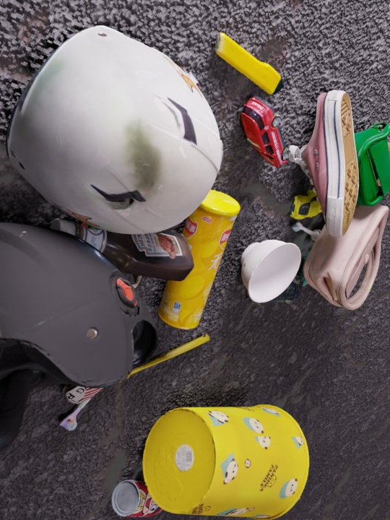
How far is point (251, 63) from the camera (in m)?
0.895
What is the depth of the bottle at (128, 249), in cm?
88.0
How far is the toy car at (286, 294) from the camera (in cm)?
123.2
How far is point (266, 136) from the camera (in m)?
0.949
